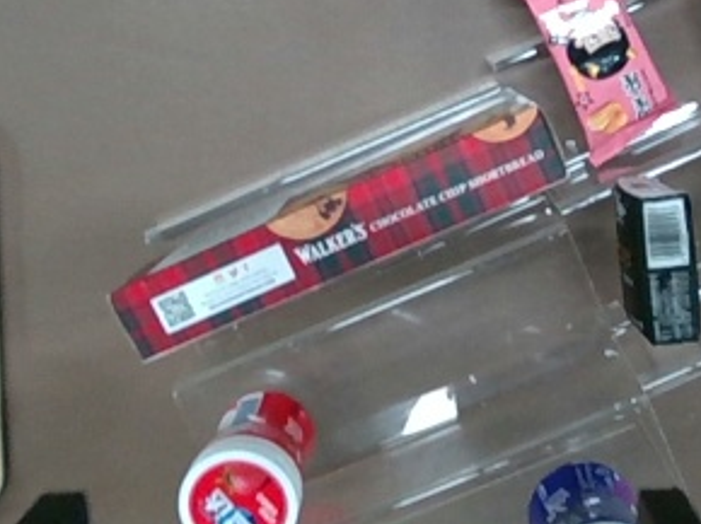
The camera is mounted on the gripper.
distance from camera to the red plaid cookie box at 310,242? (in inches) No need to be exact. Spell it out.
eighteen inches
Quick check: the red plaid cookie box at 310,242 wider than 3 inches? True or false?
false
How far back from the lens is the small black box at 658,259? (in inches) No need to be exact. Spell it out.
seventeen inches
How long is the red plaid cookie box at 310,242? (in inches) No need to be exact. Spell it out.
nine inches
